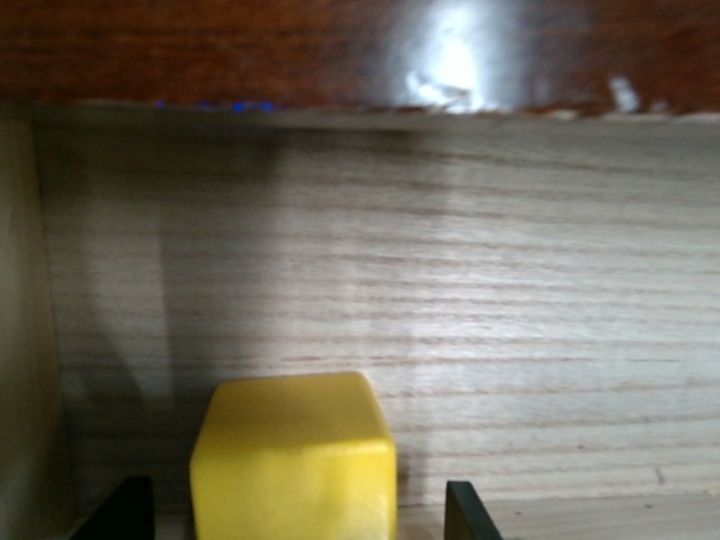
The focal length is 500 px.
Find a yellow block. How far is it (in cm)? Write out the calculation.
Position in the image: (295, 458)
Opposite edges: (193, 503), (395, 490)
Span in pixels = √((395 - 193)² + (503 - 490)²) = 202 px
Real span ≈ 5.0 cm
Depth = focal length × real span / span in pixels = 500 × 5.0 / 202 = 12.4 cm
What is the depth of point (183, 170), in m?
0.149
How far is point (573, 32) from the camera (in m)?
0.069
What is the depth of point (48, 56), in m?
0.063
